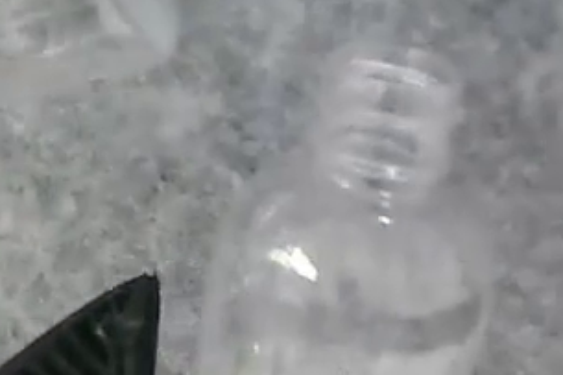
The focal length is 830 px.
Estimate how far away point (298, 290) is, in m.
0.14
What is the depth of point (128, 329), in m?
0.12
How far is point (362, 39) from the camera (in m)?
0.13
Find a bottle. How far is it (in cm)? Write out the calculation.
Pixel: (344, 320)
Edge pixels: (204, 319), (475, 355)
Size in pixels = sqrt((475 - 204)^2 + (355 - 319)^2) = 273 px
Real size ≈ 5.2 cm
Depth = focal length * real size / size in pixels = 830 * 5.2 / 273 = 15.8 cm
